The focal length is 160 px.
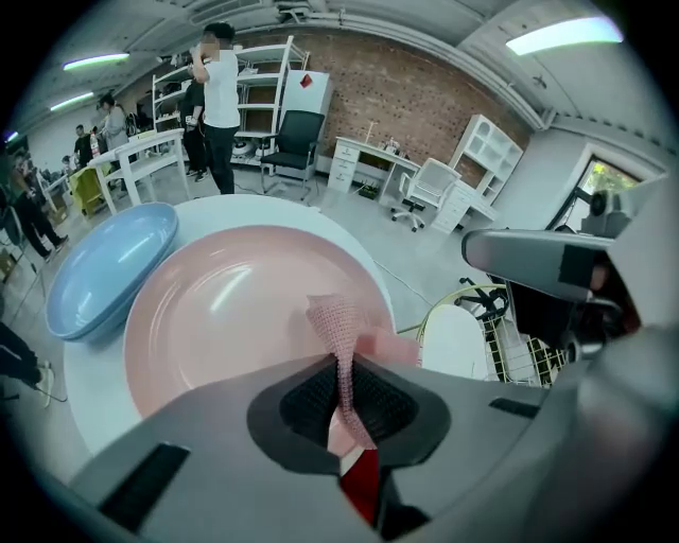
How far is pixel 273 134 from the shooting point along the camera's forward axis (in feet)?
5.403

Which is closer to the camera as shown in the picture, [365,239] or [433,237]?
[365,239]

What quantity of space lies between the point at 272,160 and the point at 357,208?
112.2cm

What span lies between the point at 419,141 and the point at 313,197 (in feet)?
6.279

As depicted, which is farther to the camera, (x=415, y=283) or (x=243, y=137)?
(x=243, y=137)

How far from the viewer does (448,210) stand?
1996mm

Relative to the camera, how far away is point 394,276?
4.232 ft

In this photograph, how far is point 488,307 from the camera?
112.2 centimetres

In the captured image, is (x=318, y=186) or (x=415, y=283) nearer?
(x=415, y=283)

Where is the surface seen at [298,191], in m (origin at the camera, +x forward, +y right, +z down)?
(1.880, -0.537, -1.068)

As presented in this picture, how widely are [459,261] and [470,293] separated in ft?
1.877

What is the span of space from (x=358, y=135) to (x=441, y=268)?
2298 mm

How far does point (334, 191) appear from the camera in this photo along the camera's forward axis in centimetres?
215.8

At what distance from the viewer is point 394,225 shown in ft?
6.249

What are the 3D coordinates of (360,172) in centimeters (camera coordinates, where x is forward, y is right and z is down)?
(231.9, 31.2, -165.5)

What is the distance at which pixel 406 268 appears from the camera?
140.5 cm

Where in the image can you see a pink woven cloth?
(337, 319)

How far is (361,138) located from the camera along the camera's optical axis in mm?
2041

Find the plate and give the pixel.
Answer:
(213,309)
